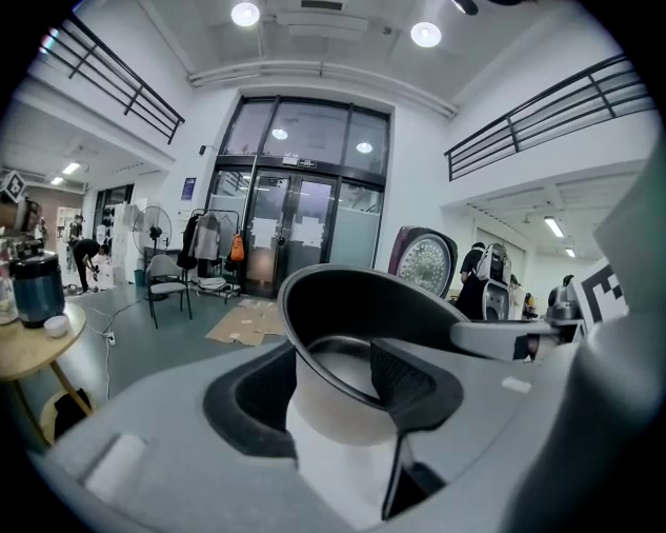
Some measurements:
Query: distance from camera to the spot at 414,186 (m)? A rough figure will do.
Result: around 2.7 m
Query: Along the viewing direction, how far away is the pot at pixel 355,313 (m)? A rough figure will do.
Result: around 0.2 m
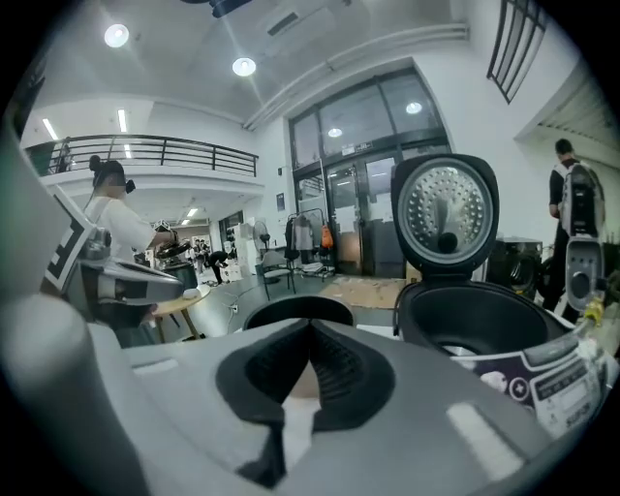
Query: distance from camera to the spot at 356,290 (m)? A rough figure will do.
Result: around 2.4 m
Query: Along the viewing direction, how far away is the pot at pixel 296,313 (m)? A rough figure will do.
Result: around 0.4 m
